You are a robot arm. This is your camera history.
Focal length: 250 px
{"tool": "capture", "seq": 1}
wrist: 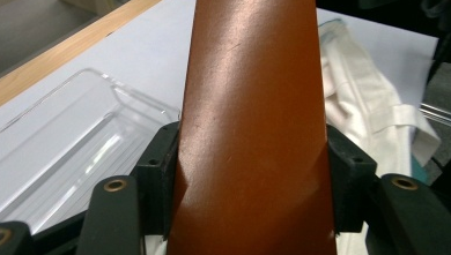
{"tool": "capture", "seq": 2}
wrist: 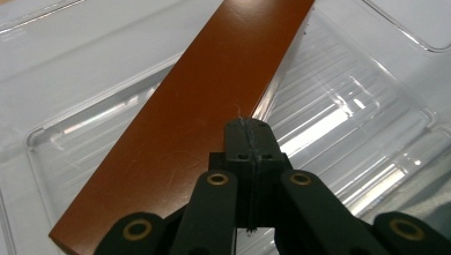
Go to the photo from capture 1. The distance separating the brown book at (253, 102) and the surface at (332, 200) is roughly 4 cm.
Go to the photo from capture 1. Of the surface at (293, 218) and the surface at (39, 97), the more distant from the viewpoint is the surface at (39, 97).
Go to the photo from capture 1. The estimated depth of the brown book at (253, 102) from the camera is 9 cm.
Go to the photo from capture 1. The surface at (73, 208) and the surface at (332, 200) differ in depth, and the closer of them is the surface at (332, 200).
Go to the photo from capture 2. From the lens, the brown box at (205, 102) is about 11 cm away.
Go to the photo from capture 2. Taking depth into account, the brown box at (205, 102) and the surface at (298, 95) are 10 cm apart.
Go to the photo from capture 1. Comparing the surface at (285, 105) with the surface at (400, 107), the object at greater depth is the surface at (400, 107).
